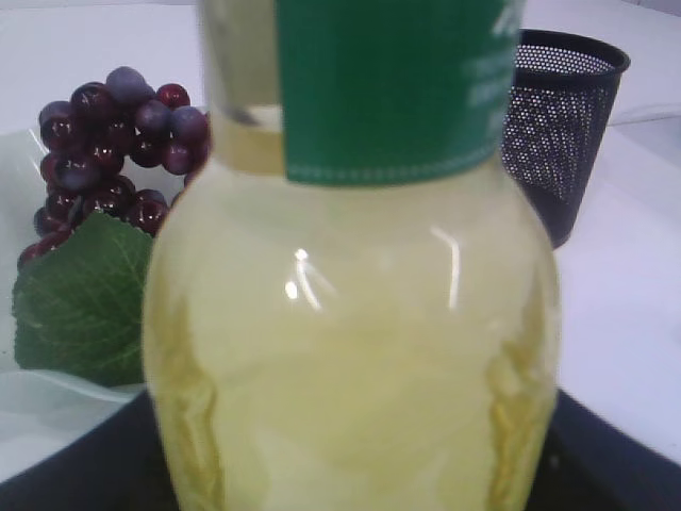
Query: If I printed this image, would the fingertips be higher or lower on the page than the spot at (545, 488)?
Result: Higher
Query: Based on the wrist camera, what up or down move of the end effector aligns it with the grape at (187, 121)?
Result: Up 3.4 cm
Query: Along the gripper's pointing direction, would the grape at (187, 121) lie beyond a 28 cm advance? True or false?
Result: False
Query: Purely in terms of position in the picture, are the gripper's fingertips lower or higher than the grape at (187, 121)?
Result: Lower
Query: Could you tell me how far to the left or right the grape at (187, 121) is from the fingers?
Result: Left 7.7 cm
